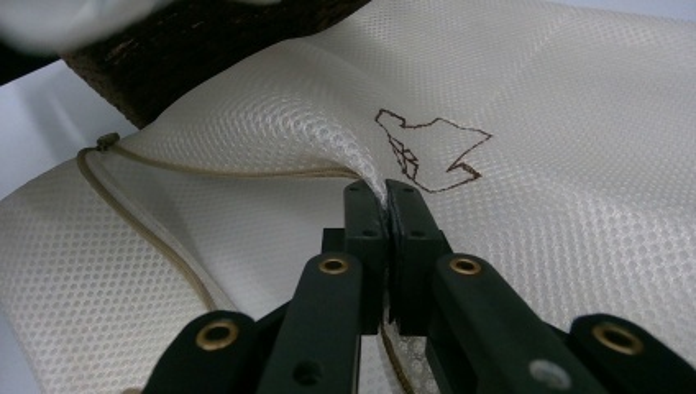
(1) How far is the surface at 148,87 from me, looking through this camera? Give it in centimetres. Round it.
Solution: Around 23 cm.
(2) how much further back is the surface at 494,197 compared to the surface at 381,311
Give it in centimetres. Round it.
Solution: Roughly 9 cm.
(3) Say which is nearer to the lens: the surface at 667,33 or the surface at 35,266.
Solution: The surface at 35,266 is closer.
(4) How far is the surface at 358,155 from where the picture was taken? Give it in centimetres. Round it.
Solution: It's about 13 cm away.
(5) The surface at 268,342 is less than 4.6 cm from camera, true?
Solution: No
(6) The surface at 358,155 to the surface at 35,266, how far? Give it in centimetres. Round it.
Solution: Around 15 cm.
